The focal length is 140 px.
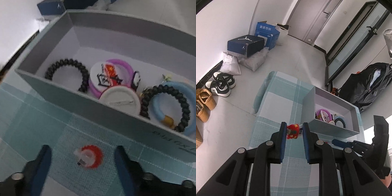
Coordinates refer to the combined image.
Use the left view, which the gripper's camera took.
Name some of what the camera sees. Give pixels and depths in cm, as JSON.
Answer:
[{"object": "red round trinket", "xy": [88, 156], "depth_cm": 11.9}]

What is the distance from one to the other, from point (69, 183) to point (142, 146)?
8.0cm

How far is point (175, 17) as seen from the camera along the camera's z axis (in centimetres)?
88.2

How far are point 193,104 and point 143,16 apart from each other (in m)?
1.017

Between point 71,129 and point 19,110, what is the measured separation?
79mm

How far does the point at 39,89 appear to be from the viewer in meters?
0.134

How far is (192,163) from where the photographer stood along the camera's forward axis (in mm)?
110

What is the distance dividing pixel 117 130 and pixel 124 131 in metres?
0.012

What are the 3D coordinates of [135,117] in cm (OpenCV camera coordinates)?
(2.1, 1.1, 7.8)

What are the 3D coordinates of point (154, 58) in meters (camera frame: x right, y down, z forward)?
(0.067, -0.046, 0.153)

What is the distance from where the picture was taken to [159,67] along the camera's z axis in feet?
0.522

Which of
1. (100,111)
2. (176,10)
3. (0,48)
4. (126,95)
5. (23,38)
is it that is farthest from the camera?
(176,10)

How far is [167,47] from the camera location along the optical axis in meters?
0.131

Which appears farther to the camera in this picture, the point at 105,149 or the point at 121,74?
the point at 121,74

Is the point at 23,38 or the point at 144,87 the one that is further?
the point at 23,38

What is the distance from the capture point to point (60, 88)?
0.095m

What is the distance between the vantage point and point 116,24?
0.454 ft

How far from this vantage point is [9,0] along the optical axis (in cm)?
59.3
